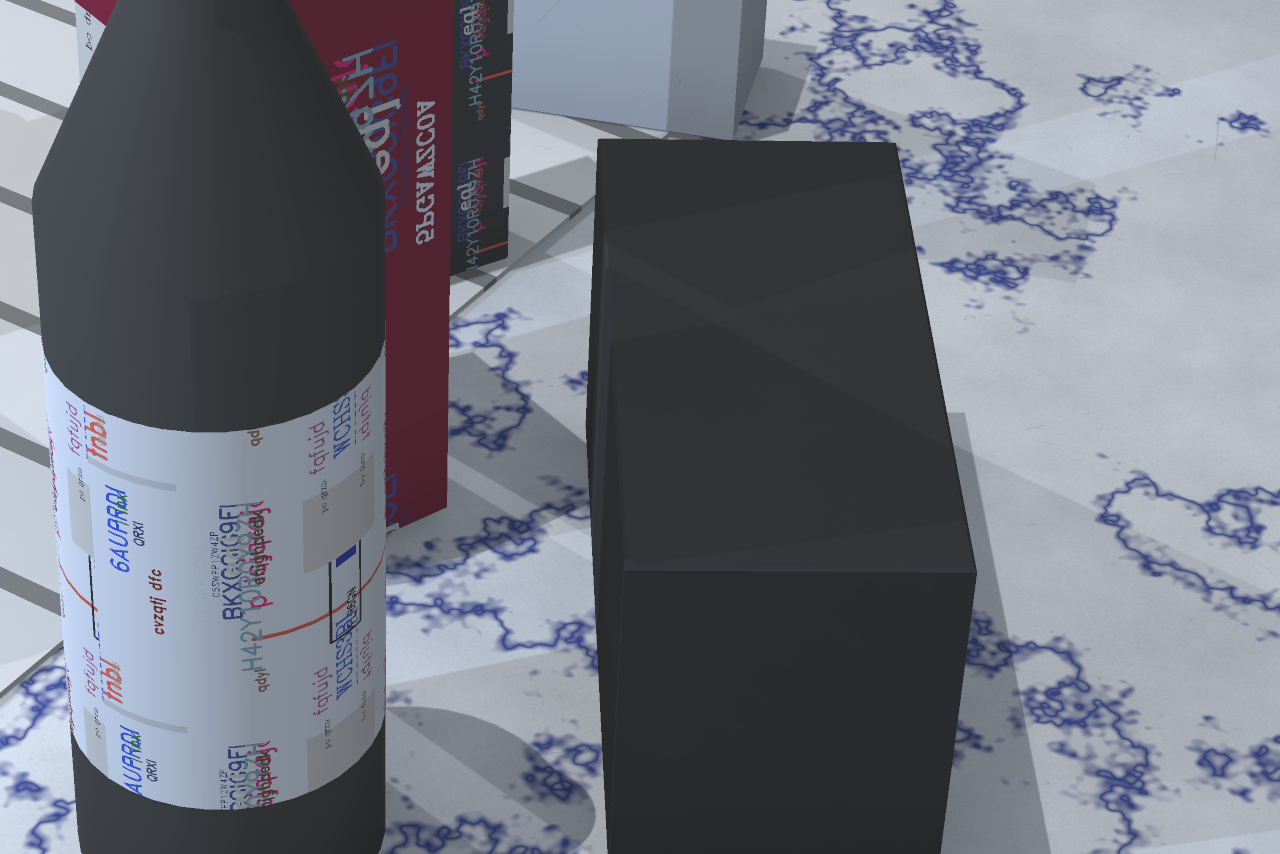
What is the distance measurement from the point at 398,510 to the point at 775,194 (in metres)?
0.135

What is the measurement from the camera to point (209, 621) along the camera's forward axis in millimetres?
780

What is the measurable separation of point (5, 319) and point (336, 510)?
28.6 centimetres

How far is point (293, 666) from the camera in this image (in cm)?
79.5

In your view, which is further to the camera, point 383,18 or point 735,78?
point 735,78

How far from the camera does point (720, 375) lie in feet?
2.825

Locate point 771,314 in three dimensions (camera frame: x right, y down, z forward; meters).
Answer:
(0.033, -0.028, 0.883)

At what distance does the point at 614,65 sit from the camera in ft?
3.672

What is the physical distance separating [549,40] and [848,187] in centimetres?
21.4

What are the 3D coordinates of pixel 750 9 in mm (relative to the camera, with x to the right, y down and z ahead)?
(35, -133, 1118)

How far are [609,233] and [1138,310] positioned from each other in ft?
0.732

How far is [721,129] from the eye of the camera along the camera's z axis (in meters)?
1.125

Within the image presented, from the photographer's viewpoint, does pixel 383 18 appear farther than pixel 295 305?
Yes

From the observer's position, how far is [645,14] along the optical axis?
1.106m

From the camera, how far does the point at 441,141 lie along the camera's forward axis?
894 mm

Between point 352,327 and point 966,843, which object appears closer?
point 352,327

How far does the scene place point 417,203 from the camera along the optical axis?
900mm

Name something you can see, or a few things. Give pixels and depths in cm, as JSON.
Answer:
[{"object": "box", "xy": [770, 504], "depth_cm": 82.1}]
